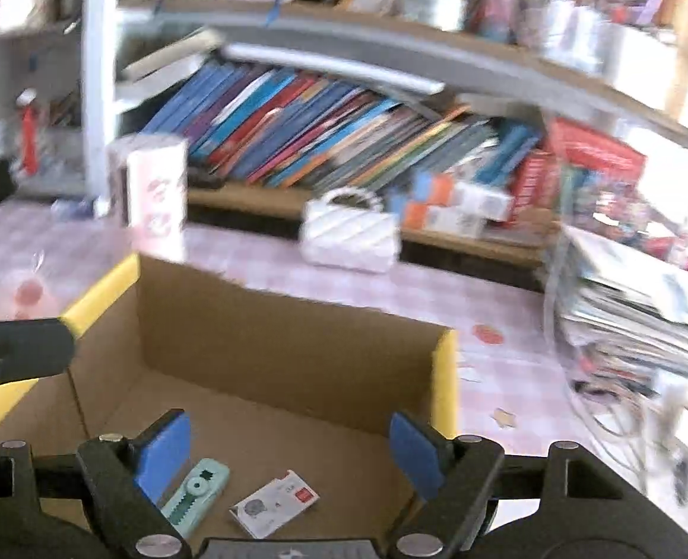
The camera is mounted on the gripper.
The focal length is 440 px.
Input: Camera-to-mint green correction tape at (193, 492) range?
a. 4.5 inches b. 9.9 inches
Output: b
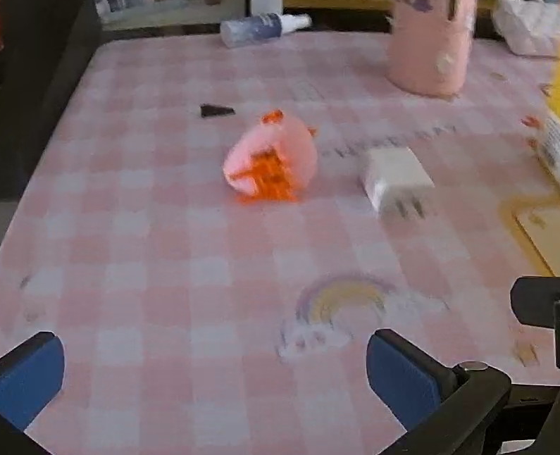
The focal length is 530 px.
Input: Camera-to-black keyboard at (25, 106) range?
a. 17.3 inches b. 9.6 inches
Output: a
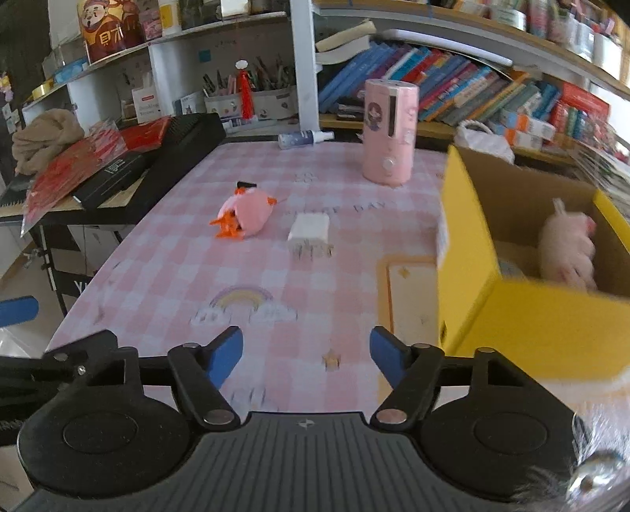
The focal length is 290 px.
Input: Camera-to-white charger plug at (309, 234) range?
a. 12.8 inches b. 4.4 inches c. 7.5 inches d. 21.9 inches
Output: a
